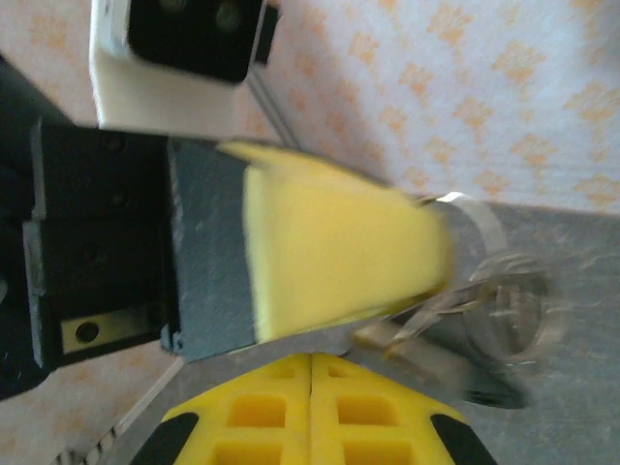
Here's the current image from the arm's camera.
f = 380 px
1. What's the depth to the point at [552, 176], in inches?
20.2 inches
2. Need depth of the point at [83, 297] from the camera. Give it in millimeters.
103 millimeters
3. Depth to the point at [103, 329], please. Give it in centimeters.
10.9 centimeters
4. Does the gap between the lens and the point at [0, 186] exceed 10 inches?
no
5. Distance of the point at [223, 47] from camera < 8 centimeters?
no
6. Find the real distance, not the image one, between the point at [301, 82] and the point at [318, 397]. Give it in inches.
28.4 inches
